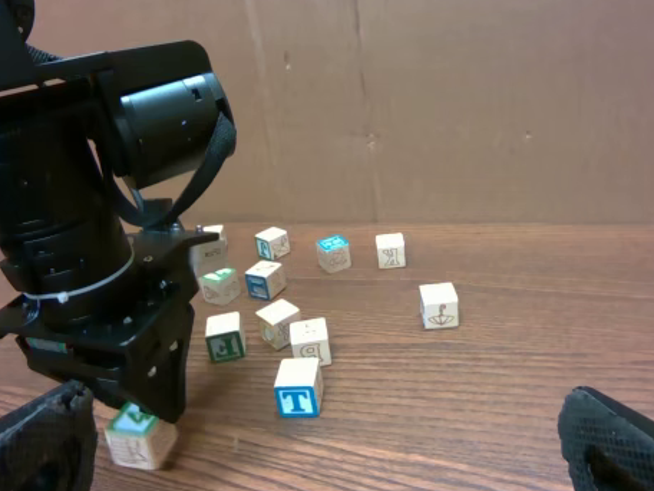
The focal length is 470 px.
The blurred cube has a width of 4.4 cm.
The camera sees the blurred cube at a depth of 28.5 cm.
